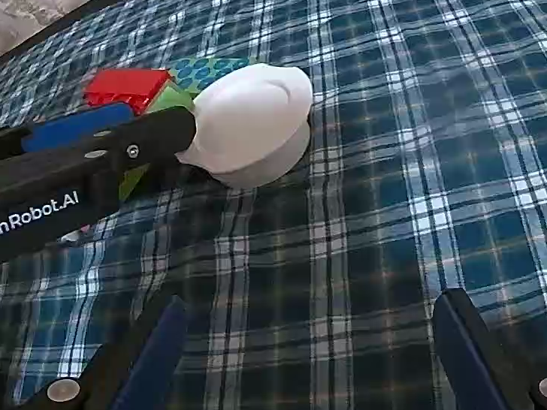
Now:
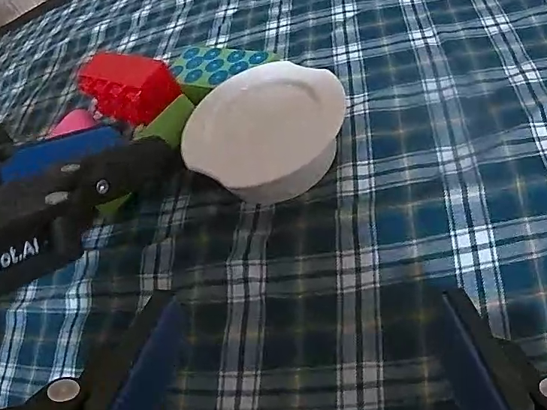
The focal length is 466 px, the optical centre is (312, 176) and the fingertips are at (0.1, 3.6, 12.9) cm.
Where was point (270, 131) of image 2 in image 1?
[250, 124]
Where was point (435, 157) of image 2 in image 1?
[396, 138]
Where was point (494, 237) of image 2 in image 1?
[448, 202]
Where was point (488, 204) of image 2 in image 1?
[442, 175]
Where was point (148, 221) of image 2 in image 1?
[147, 213]
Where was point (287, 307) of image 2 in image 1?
[267, 275]
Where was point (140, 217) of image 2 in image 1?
[140, 209]
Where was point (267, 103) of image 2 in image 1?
[247, 101]
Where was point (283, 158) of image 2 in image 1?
[260, 143]
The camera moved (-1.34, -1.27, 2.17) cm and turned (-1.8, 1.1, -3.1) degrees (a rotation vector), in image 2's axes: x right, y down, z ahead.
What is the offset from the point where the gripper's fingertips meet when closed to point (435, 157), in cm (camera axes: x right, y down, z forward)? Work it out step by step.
Match in image 1: (396, 138)
Lens distortion: small
Corrected for the turn = (396, 138) rotated by (1.8, -1.1, 3.1) degrees = (389, 128)
Parallax in x = 389 - 435 = -46 px
Pixels from centre = 389 - 312 = 77 px
Depth = (focal length * move right - pixels from centre * move ahead) / parallax = (466 * (-1.34) - 77 * 2.17) / (-46) = (-624.44 - 167.09) / (-46) = -791.53 / (-46) = 17.2 cm
Right of the camera = (x - centre x) * depth / focal length = (435 - 312) * 17.2 / 466 = 4.5 cm
Down from the camera = (y - centre y) * depth / focal length = (157 - 176) * 17.2 / 466 = -0.7 cm
Offset = (right, down, depth) - fingertips = (4.5, -0.7, 17.2) - (0.1, 3.6, 12.9) = (4.4, -4.3, 4.3) cm
Between the fingers? no
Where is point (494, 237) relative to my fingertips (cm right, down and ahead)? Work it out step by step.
Match in image 1: (448, 202)
Lens distortion: too large to triangulate
Depth ~ 14.1 cm
Right of the camera ~ 5.9 cm
Down from the camera ~ 2.0 cm
Offset = (right, down, depth) - fingertips = (5.9, 2.0, 14.1) - (0.1, 3.6, 12.9) = (5.8, -1.6, 1.2) cm
Between the fingers? no
